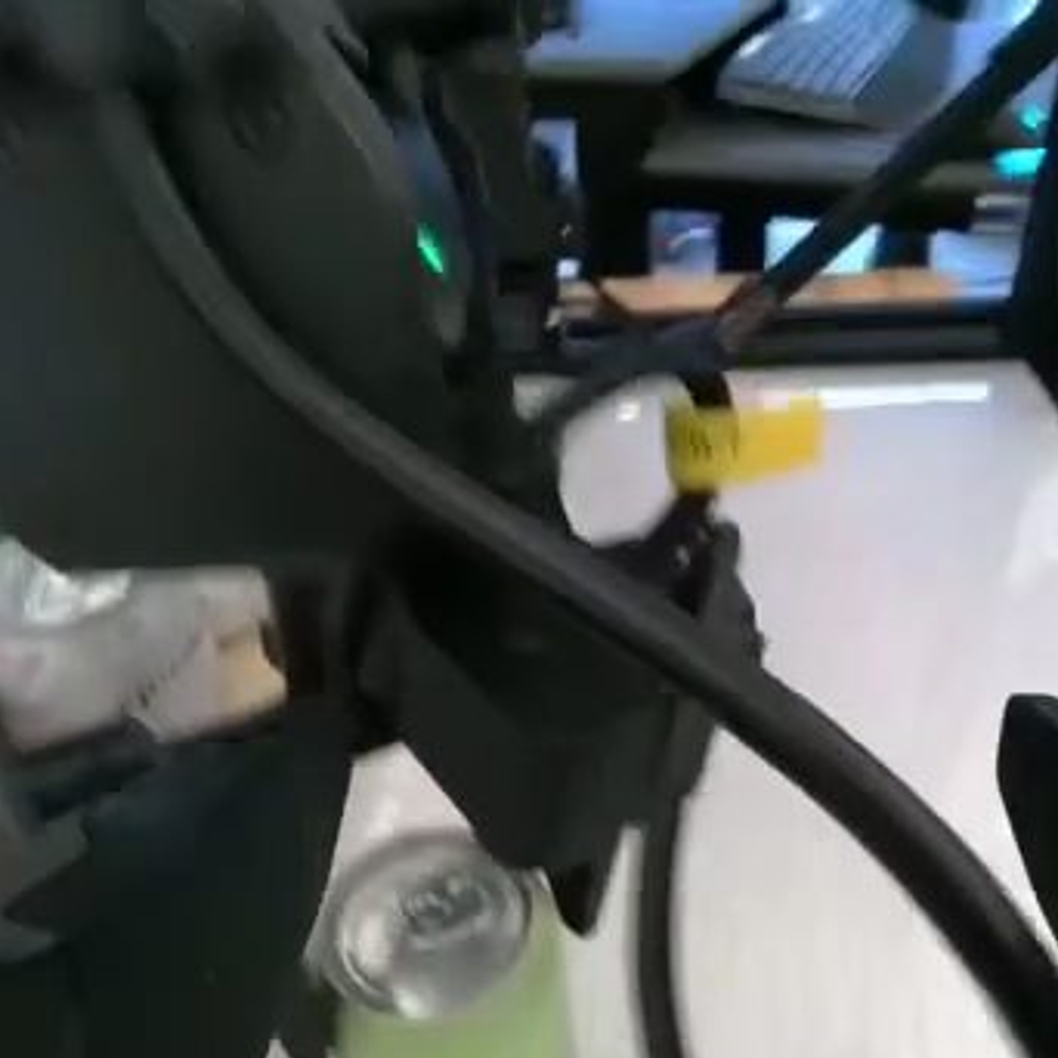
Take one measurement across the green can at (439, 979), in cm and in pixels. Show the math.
Real size ~ 5.4 cm
Edge pixels: (336, 992), (560, 964)
Apparent size = sqrt((560 - 336)**2 + (992 - 964)**2) = 226 px
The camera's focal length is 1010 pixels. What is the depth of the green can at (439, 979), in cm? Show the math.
Depth = focal length * real size / apparent size = 1010 * 5.4 / 226 = 24.1 cm
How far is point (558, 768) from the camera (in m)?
0.158
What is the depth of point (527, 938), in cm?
24.0
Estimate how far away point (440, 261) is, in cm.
12.3
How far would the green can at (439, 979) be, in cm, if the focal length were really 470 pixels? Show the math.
Depth = focal length * real size / apparent size = 470 * 5.4 / 226 = 11.2 cm
